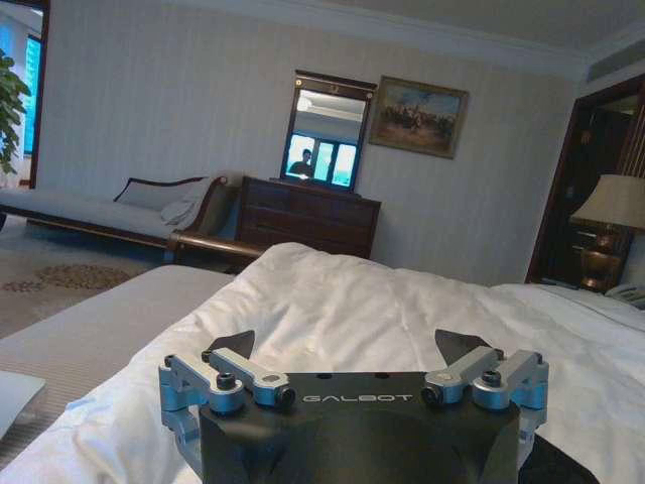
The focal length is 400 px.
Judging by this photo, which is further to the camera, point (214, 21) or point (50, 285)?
point (214, 21)

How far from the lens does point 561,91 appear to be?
3554 millimetres

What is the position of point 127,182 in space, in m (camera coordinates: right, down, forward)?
(-1.867, -0.617, 3.790)

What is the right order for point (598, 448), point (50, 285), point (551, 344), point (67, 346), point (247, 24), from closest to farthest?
point (598, 448) → point (67, 346) → point (551, 344) → point (50, 285) → point (247, 24)

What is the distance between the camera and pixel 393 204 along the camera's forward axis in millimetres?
3754

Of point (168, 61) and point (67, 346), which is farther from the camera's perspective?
point (168, 61)

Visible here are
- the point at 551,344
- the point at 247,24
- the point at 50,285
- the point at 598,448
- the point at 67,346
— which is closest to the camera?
the point at 598,448

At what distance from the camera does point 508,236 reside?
12.288 feet

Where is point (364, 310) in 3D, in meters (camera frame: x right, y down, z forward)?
(0.110, 0.169, 1.060)

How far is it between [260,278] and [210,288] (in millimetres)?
514

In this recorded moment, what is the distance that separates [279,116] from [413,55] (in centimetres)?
132.5

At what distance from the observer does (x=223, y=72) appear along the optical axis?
364.4 cm

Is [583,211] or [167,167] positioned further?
[167,167]

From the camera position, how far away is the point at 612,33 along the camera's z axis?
10.099ft

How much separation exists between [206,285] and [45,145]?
3.323 meters

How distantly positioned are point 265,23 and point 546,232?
315.5 cm

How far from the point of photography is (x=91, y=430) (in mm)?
392

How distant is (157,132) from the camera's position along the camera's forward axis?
147.51 inches

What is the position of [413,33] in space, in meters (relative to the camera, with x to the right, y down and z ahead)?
(0.812, -1.900, 3.531)

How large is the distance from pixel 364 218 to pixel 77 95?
294.7 cm

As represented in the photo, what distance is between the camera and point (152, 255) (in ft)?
11.691

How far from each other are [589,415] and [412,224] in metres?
3.116

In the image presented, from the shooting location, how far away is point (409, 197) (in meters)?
3.738
